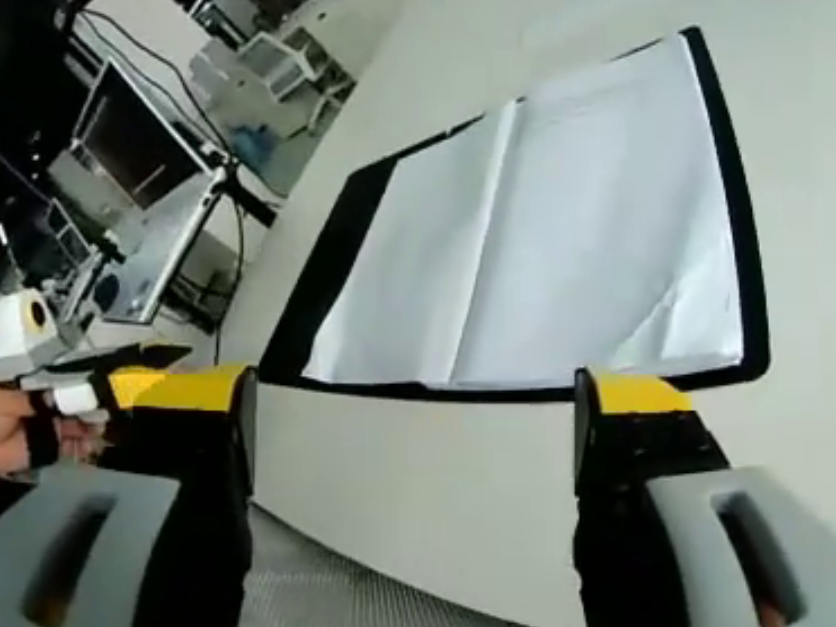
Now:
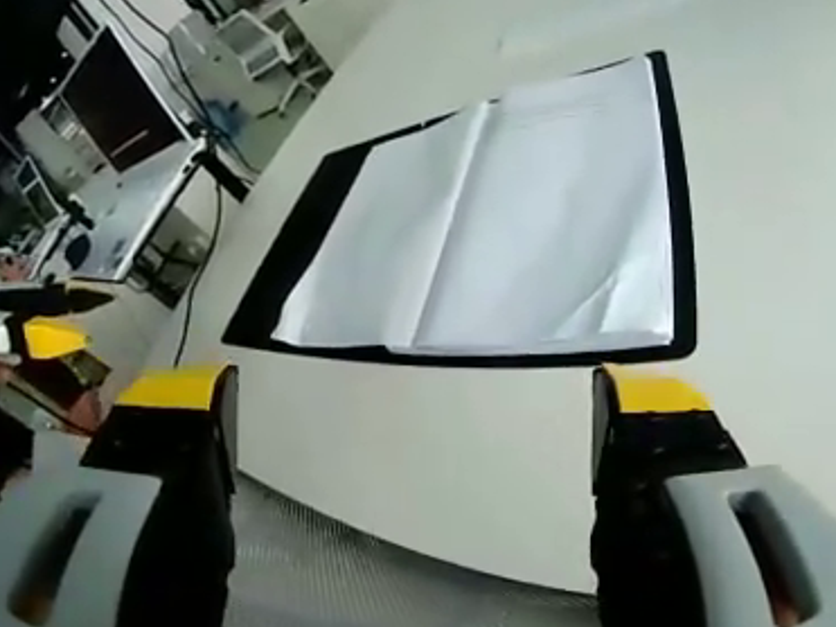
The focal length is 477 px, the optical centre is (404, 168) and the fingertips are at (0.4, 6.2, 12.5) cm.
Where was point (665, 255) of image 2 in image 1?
[728, 261]
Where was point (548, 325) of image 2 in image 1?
[602, 352]
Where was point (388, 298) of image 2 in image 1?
[423, 327]
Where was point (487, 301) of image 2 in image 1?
[529, 325]
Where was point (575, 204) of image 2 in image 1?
[621, 206]
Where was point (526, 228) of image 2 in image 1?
[565, 239]
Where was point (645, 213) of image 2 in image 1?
[701, 211]
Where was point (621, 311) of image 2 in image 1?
[684, 331]
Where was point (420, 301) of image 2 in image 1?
[457, 329]
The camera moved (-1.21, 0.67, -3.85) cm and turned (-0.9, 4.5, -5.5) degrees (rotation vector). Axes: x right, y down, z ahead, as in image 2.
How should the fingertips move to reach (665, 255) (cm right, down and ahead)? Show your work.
Match in image 1: (728, 261)
Lens distortion: too large to triangulate
Depth ≈ 26.5 cm
Right of the camera ≈ 16.5 cm
Down from the camera ≈ 5.5 cm
Offset = (right, down, depth) - fingertips = (16.5, 5.5, 26.5) - (0.4, 6.2, 12.5) = (16.1, -0.7, 14.0) cm
Would the fingertips close on that exact spot? no
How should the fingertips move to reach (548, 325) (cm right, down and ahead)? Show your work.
Match in image 1: (602, 352)
Lens distortion: too large to triangulate
Depth ≈ 28.0 cm
Right of the camera ≈ 9.1 cm
Down from the camera ≈ 9.9 cm
Offset = (right, down, depth) - fingertips = (9.1, 9.9, 28.0) - (0.4, 6.2, 12.5) = (8.7, 3.7, 15.5) cm
Would the fingertips close on that exact spot? no
